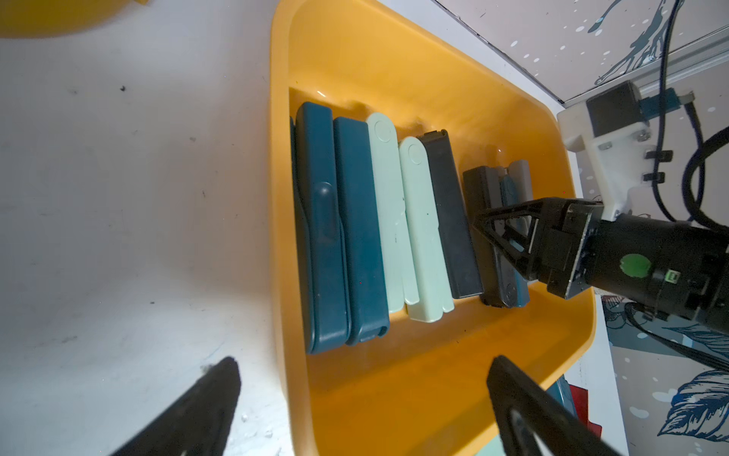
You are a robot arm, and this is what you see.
Ranking the surface at (481, 188) and the surface at (222, 320) by depth, the farther comes out as the surface at (481, 188).
The camera is separated from the surface at (570, 283) by 18.4 cm.
The distance from the surface at (570, 283) to the surface at (481, 188) is 12.5 cm.
The surface at (133, 151) has a depth from the camera of 13.5 cm.
Between the surface at (657, 372) and the surface at (358, 182), the one closer to the camera is the surface at (358, 182).
